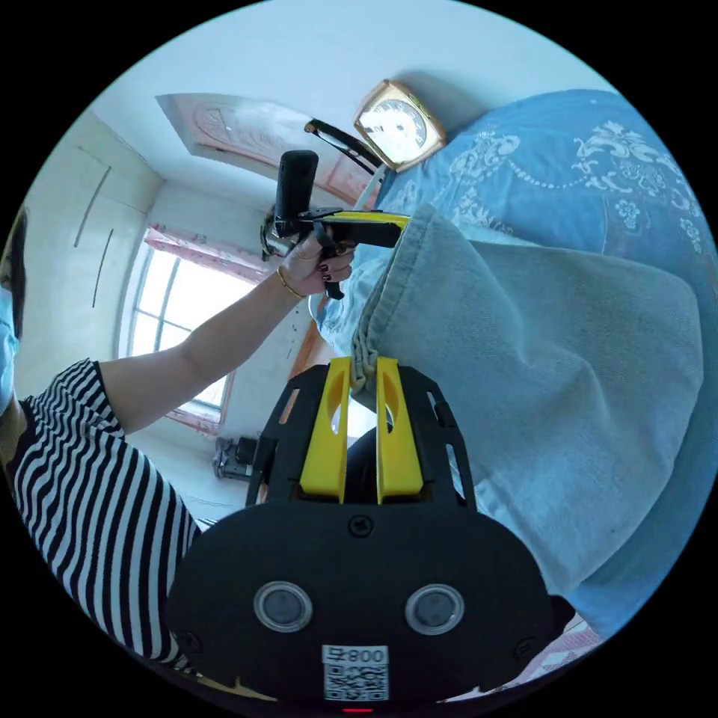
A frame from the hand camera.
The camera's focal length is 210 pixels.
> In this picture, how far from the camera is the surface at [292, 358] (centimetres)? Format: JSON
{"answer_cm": 297}
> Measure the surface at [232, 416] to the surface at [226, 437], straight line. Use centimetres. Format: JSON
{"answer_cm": 49}
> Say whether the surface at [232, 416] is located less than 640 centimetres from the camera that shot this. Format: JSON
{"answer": true}
